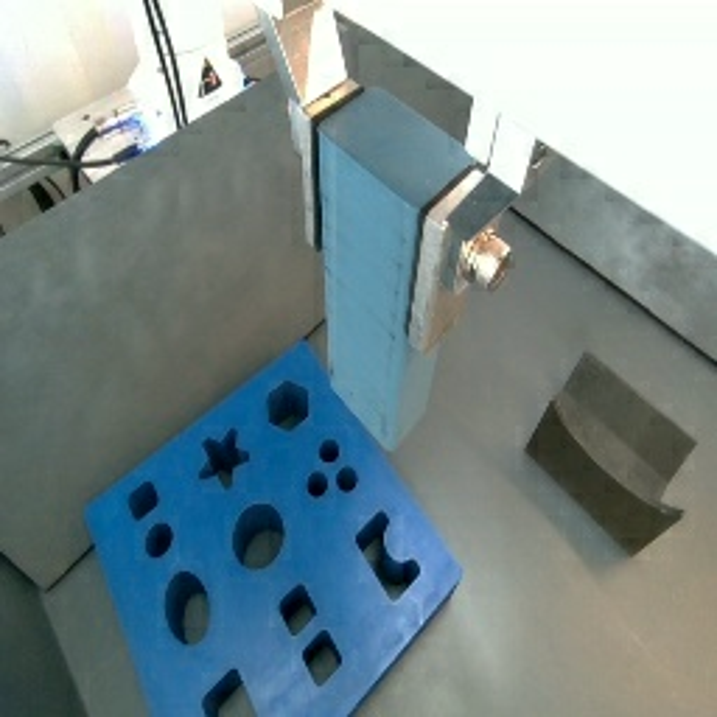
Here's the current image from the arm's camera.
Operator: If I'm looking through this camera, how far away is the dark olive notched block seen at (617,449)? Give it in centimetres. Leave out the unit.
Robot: 45.3
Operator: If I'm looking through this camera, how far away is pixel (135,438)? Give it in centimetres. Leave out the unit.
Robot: 41.9
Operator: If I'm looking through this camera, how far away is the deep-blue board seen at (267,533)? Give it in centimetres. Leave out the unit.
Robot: 41.1
